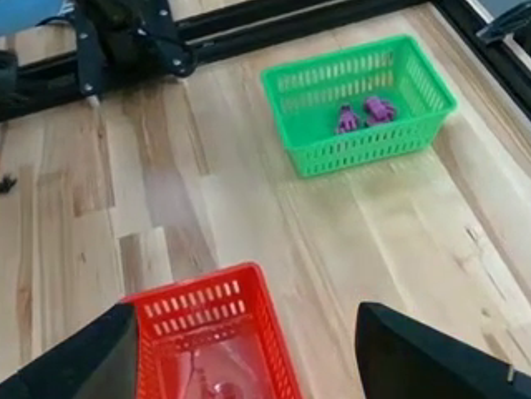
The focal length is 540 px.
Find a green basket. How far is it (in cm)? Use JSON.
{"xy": [384, 68], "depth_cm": 54.2}
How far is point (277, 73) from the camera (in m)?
0.534
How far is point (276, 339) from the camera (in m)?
0.375
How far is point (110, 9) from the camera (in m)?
0.567
